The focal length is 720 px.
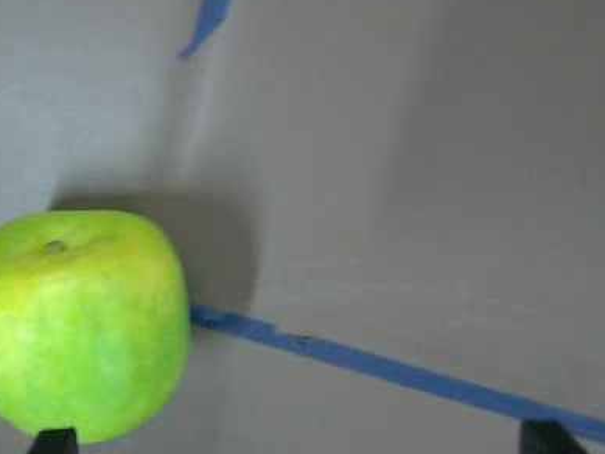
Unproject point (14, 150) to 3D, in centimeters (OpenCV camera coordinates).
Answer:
(-11.2, -3.0, 27.4)

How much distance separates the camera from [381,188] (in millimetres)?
274

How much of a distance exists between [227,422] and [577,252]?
0.506ft

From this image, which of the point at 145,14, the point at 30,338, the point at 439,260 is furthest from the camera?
the point at 439,260

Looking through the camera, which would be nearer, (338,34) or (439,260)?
(338,34)

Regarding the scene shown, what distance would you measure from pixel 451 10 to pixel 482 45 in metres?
0.017

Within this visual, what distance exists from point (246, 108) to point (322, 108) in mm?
28

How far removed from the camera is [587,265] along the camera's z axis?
28.1cm

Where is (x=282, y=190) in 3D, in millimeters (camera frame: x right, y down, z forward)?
(-8, -14, 275)

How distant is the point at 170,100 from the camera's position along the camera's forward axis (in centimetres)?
26.6

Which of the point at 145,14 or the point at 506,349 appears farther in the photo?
the point at 506,349

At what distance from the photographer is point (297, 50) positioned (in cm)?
25.8

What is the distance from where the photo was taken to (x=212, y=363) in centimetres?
29.9

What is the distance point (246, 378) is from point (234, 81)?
0.122m

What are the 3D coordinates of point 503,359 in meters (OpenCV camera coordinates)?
(0.078, 0.052, 0.294)

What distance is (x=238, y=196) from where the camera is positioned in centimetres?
27.6

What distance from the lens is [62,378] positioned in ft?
0.750

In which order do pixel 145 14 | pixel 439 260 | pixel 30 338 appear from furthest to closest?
pixel 439 260, pixel 145 14, pixel 30 338

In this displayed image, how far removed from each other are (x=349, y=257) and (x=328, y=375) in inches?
2.03

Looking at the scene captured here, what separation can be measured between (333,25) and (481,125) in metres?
0.064

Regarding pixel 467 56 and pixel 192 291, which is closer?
pixel 467 56

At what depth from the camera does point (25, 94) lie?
0.266 metres

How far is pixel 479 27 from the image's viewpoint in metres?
0.254
